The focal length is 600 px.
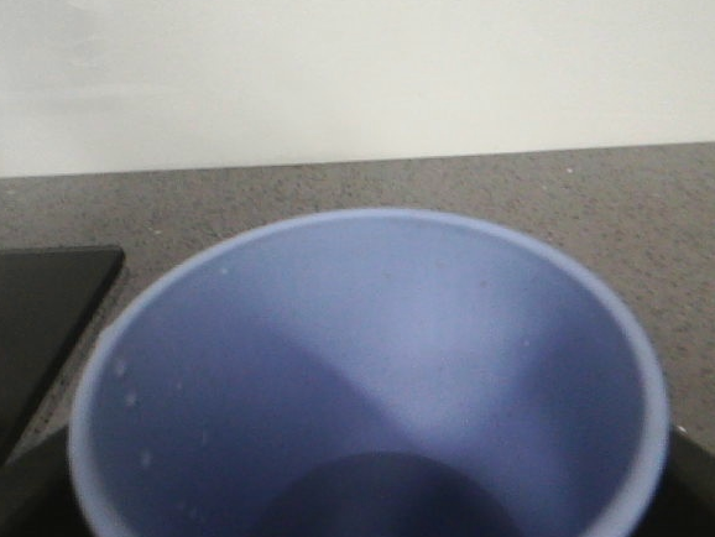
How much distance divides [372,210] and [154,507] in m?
0.058

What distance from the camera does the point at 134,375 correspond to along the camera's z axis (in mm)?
85

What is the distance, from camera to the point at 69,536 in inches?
2.92

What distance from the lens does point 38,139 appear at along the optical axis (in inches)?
15.58

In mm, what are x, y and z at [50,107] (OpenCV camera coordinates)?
(-193, -101, 384)

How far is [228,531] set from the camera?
4.05 inches

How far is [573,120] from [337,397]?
1.077 feet

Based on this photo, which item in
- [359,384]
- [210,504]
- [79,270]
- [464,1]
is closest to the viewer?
[210,504]

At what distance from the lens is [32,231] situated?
349 mm

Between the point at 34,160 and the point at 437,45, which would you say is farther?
the point at 34,160

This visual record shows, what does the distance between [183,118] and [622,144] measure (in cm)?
28.6

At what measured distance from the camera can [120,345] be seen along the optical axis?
8.3 cm

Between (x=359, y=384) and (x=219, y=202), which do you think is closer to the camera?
(x=359, y=384)

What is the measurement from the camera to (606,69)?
371mm

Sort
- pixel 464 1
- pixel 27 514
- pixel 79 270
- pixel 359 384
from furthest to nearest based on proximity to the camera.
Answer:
1. pixel 464 1
2. pixel 79 270
3. pixel 359 384
4. pixel 27 514

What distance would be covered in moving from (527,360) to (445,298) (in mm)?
19

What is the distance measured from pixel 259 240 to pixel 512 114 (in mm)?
322

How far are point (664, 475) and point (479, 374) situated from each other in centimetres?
4.1

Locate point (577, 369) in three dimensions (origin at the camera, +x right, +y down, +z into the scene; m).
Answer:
(0.032, 0.015, 0.089)

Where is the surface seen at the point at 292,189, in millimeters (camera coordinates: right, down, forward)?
(-40, -48, 372)

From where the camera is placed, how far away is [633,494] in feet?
0.207

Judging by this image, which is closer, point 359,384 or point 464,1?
point 359,384

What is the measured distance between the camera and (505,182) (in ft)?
1.193
